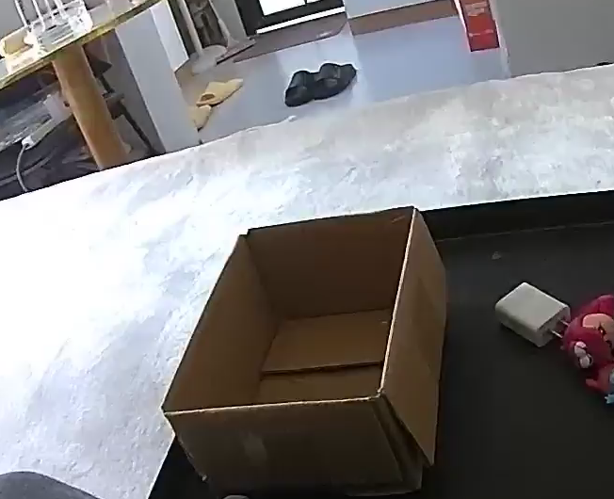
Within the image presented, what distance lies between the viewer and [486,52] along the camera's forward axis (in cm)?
226.8

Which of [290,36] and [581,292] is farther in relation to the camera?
[290,36]

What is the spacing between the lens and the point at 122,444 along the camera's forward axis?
54.8 cm

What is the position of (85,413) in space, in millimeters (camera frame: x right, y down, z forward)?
(-207, 140, 604)

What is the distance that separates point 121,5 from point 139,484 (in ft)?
3.34

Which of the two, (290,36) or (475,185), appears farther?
(290,36)

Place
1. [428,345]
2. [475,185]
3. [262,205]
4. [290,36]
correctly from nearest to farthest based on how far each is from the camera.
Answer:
[428,345] → [475,185] → [262,205] → [290,36]

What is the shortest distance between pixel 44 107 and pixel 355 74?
1.15 m

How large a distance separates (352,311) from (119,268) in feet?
1.26

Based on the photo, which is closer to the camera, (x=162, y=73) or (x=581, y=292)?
(x=581, y=292)

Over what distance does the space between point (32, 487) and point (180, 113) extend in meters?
2.00

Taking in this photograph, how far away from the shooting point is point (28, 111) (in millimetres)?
1818

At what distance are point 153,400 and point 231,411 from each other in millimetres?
215

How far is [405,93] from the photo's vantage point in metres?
2.19

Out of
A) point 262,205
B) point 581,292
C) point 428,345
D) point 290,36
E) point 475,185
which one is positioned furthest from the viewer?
point 290,36

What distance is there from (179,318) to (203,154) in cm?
43.0

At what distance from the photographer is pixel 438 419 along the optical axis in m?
0.44

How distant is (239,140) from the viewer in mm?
1039

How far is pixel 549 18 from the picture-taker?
1626 millimetres

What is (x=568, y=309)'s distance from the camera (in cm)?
46.2

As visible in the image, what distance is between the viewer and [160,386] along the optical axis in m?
0.59

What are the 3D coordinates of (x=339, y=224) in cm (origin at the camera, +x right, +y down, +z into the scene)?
(2.3, -1.8, 51.3)

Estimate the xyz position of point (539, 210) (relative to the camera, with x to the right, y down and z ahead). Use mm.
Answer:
(192, -35, 562)
